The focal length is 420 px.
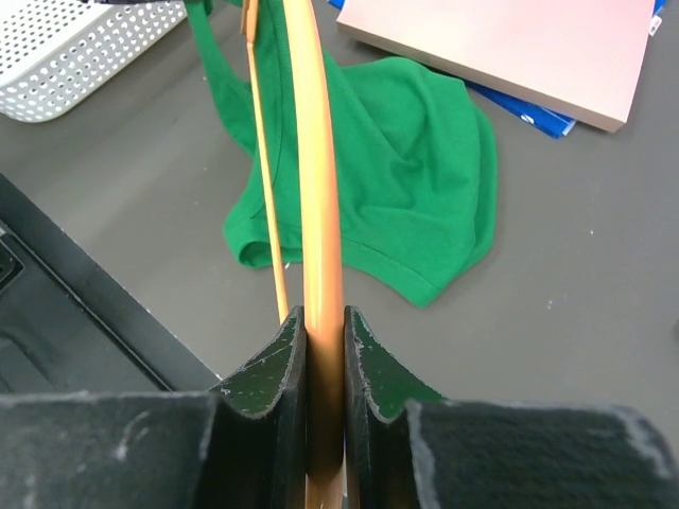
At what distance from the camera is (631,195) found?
15.97 inches

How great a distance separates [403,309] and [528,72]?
0.893 feet

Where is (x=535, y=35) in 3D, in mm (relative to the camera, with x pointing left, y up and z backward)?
(-208, 236, -436)

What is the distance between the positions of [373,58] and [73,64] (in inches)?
12.61

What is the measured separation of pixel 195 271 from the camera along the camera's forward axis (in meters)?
0.403

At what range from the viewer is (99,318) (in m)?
0.402

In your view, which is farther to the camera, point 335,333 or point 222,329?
point 222,329

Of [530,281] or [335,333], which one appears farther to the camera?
[530,281]

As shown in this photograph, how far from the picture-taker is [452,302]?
15.00 inches

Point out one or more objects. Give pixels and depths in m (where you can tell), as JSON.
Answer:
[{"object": "tabletop", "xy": [594, 265], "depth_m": 0.385}, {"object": "hanger", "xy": [318, 159]}]

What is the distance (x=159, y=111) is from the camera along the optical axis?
0.465m

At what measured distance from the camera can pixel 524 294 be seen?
1.248 ft

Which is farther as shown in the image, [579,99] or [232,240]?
[579,99]

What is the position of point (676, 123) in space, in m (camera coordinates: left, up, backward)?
(-0.351, 0.140, -0.429)

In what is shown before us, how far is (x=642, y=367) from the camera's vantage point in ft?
1.164

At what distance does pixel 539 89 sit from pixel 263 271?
327 mm

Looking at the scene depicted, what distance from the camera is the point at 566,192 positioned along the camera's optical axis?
0.410 meters

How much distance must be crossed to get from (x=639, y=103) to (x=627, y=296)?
0.217m
